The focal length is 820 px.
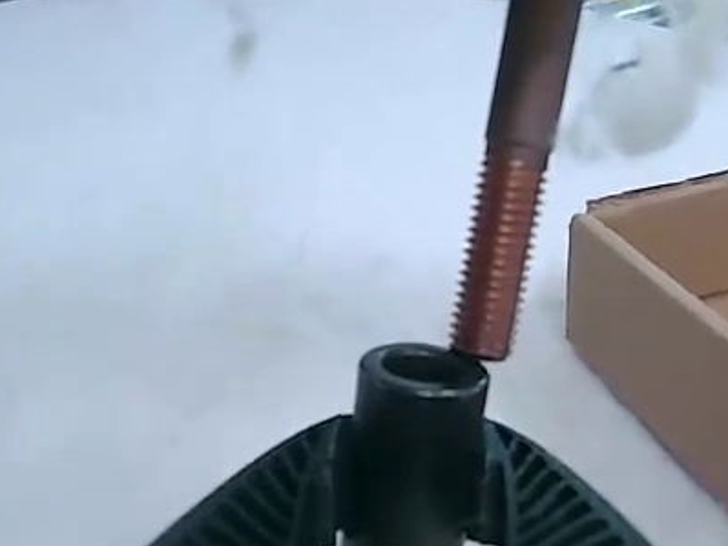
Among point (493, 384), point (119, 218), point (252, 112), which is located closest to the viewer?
point (493, 384)

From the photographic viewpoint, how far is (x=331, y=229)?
30.2 centimetres

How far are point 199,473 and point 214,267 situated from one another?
0.316ft

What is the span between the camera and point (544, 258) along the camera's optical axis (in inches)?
11.01

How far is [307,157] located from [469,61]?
0.149 meters

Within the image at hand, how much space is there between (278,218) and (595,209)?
0.438 ft

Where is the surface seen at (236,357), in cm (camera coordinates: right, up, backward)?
(-3.6, -2.4, -23.9)

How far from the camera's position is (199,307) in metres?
0.260

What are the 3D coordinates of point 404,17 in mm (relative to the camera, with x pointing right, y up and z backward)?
(26, 162, -534)

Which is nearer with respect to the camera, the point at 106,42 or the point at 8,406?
the point at 8,406

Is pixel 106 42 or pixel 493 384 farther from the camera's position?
pixel 106 42

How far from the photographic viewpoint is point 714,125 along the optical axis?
1.221 ft

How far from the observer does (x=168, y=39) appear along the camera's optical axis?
0.503 meters

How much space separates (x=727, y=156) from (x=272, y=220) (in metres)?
0.195

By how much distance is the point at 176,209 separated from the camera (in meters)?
0.317

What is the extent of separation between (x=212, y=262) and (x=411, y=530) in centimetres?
18.7

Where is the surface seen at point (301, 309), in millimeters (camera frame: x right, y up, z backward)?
(-19, -11, -258)

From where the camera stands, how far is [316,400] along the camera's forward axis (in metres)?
0.220

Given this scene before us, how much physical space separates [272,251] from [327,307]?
42 mm

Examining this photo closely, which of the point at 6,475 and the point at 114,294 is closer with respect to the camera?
the point at 6,475

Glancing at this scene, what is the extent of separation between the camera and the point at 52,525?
0.189 m

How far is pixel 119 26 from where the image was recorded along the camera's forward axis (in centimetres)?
52.7

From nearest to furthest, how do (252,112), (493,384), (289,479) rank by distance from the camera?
(289,479)
(493,384)
(252,112)
